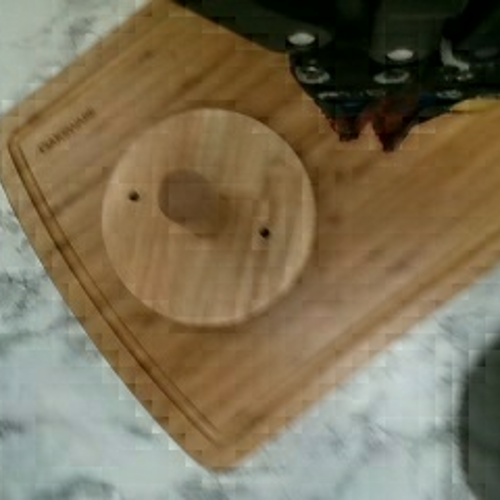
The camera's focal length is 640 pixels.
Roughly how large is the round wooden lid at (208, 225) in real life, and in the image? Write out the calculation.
Actual size ≈ 14.3 cm
Edges: (208, 109), (208, 323)
Size in pixels = 323 − 109 = 214 px
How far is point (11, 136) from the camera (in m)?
0.471
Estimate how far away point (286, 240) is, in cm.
41.2
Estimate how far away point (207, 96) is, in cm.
45.7
